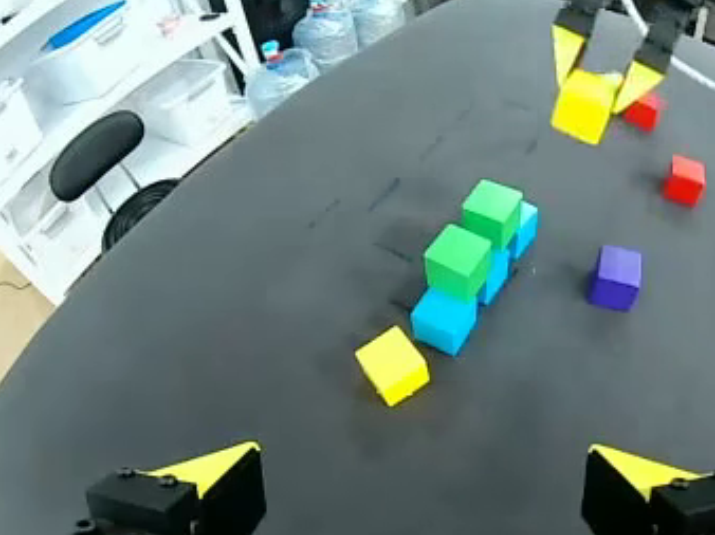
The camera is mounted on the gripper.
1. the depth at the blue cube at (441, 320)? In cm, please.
Judging by eye, the blue cube at (441, 320) is 26.2 cm from the camera.
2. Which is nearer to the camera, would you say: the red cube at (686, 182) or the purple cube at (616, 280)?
Comparing the red cube at (686, 182) and the purple cube at (616, 280), the smaller distance from the camera belongs to the purple cube.
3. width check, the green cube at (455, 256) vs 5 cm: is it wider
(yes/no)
No.
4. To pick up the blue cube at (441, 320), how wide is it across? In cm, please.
The real width of the blue cube at (441, 320) is roughly 3.6 cm.
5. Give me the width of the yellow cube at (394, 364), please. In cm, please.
The yellow cube at (394, 364) measures 3.2 cm across.
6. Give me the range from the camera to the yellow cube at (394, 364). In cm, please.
Relative to the camera, the yellow cube at (394, 364) sits at a depth of 24.9 cm.
